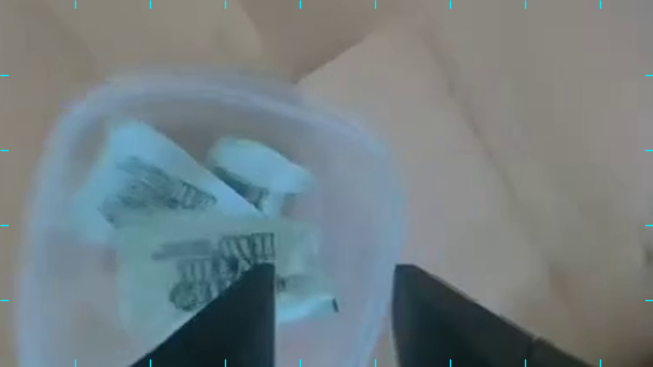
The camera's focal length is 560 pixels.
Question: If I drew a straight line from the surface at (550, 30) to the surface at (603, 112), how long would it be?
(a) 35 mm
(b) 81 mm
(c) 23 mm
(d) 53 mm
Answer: a

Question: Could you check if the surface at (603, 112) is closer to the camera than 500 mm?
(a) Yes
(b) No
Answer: a

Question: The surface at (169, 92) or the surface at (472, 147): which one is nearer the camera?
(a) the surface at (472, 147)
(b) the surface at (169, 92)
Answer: b

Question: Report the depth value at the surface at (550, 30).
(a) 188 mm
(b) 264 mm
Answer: a

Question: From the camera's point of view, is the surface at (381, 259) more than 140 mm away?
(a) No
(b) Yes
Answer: b

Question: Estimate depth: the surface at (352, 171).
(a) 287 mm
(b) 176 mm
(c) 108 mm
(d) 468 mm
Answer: b

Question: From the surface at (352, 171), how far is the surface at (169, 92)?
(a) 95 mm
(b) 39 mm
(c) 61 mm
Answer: c

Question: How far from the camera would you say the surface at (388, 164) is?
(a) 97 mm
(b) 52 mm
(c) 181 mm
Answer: c

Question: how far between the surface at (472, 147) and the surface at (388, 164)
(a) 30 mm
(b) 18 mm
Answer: a

